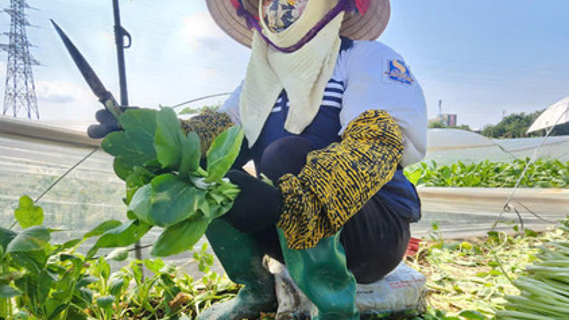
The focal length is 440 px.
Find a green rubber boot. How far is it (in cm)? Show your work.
Position in the image: (239, 273)
Edges: (227, 222), (243, 319)
Span in pixels = √((243 − 227)² + (319 − 222)²) = 98 px
Actual span ≈ 21.7 cm
Depth = focal length × actual span ÷ span in pixels = 440 × 21.7 ÷ 98 = 97.4 cm
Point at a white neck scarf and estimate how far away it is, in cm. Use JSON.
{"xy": [294, 64], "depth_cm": 89.9}
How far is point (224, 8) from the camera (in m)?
1.17
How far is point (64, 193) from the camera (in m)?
1.34
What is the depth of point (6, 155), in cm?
119.3
